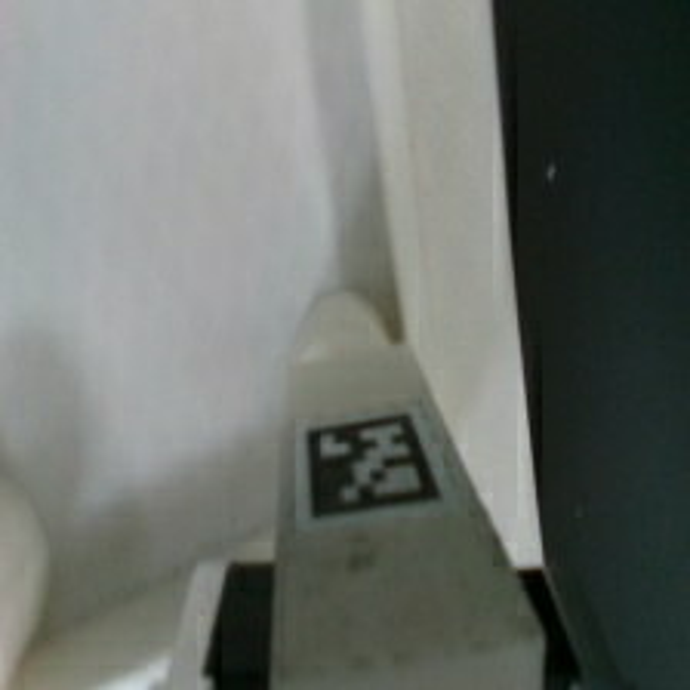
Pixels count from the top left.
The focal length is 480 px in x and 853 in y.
[request] How far from the camera would you say the point at (x=657, y=645) is in cm?
[reply] 17.0 cm.
[request] Find the distance between the point at (x=617, y=180) and the camera. (Unit: cm)
[reply] 14.6 cm.
[request] Can you estimate how far the point at (x=673, y=509) is from the point at (x=657, y=645) in cm?
[reply] 2.9 cm.
[request] Camera-to-point at (x=472, y=303) range in cm?
[reply] 12.0 cm.
[request] From where this photo was taken, how far away is the point at (x=303, y=158) in cm?
[reply] 13.9 cm.
[request] I'm checking: the point at (x=528, y=343) further than 20 cm from the camera? (Y/N)
[reply] N.
[request] Estimate depth: the point at (x=673, y=509). (Unit: cm)
[reply] 16.3 cm.
